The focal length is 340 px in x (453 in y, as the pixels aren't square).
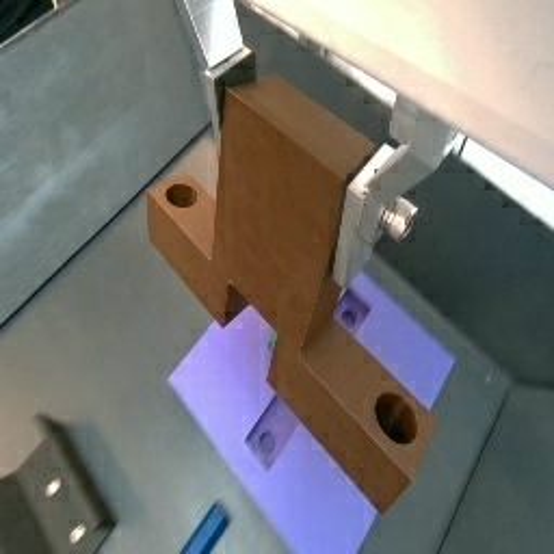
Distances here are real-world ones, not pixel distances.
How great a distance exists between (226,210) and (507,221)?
1.102ft

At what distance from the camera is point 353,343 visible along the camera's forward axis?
0.569 feet

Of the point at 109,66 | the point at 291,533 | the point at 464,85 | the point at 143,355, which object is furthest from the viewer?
the point at 109,66

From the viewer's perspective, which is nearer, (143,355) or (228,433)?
(228,433)

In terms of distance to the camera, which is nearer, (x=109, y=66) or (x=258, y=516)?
(x=258, y=516)

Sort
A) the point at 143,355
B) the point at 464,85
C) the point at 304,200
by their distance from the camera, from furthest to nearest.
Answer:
the point at 143,355
the point at 304,200
the point at 464,85

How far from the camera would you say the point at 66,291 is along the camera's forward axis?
47.7 centimetres

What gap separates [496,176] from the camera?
41.1 cm

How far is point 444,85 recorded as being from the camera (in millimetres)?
65

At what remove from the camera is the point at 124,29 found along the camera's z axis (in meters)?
0.507

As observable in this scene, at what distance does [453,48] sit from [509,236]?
1.218ft

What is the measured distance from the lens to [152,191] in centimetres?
20.7

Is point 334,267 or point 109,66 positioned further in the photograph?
point 109,66

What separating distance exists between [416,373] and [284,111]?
31.6 centimetres

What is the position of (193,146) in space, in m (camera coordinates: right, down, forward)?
(-0.130, -0.166, 0.569)

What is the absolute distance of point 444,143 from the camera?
0.298ft

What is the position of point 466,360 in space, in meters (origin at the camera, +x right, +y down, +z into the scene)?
(0.253, 0.081, 0.434)

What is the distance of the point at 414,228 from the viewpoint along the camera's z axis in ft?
1.427

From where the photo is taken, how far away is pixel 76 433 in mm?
408

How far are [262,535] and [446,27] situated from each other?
397mm

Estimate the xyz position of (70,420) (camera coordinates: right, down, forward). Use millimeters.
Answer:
(-248, 134, 414)

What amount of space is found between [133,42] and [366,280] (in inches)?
17.35

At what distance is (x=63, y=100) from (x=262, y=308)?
469 mm
